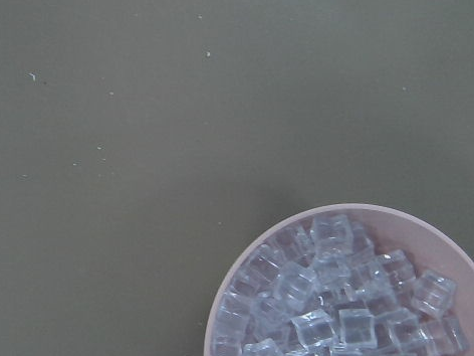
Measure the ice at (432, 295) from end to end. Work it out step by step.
Actual span: about 2.9 cm
Endpoints: (424, 312), (442, 276)
Span in the image = sqrt((442 - 424)^2 + (312 - 276)^2) = 40 px
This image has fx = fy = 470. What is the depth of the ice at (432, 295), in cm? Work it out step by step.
Distance = focal length * actual span / span in the image = 470 * 2.9 / 40 = 34.1 cm
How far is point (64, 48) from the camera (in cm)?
40.7
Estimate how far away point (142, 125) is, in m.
0.402
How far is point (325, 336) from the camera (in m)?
0.327
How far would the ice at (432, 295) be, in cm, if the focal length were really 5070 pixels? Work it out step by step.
Distance = focal length * actual span / span in the image = 5070 * 2.9 / 40 = 367.6 cm
